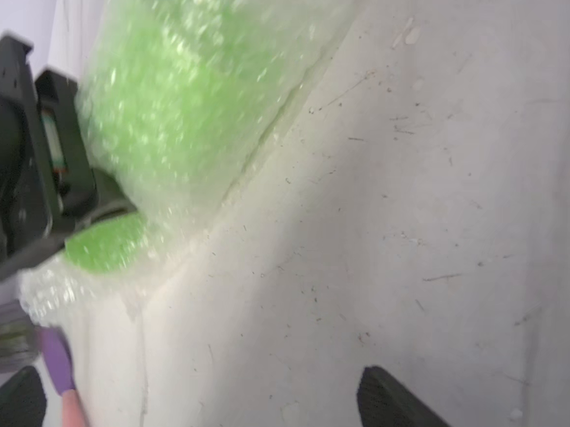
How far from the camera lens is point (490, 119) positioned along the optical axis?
0.132m

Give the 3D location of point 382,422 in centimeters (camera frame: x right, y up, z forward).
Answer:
(2.3, -5.0, 9.5)

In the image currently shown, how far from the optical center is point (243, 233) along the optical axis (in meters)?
0.197

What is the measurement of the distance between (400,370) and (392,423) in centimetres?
6.3

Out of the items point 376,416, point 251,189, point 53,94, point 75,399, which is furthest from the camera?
point 75,399

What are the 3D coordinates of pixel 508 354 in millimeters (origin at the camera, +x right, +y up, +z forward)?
(70, -43, 130)

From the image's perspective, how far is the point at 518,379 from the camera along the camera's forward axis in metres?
0.129

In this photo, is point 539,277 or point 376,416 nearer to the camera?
point 376,416

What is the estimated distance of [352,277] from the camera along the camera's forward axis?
0.160 meters

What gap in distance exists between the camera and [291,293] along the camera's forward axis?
0.179m

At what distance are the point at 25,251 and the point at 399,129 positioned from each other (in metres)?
0.164

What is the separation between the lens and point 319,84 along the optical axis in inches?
6.55

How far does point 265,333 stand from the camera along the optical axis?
0.621ft

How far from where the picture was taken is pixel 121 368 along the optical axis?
290 millimetres

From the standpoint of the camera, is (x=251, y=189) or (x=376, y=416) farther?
(x=251, y=189)

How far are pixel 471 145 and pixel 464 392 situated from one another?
3.22 inches

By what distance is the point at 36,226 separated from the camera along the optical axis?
0.114 m

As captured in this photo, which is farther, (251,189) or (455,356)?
(251,189)

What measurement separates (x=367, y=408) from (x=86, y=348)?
1.195 feet

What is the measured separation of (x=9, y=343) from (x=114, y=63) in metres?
0.500

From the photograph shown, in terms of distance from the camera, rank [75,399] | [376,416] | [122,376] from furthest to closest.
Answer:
[75,399]
[122,376]
[376,416]

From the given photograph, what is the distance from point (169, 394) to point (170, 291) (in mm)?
73

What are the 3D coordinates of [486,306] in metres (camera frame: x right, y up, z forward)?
(0.065, -0.029, 0.133)
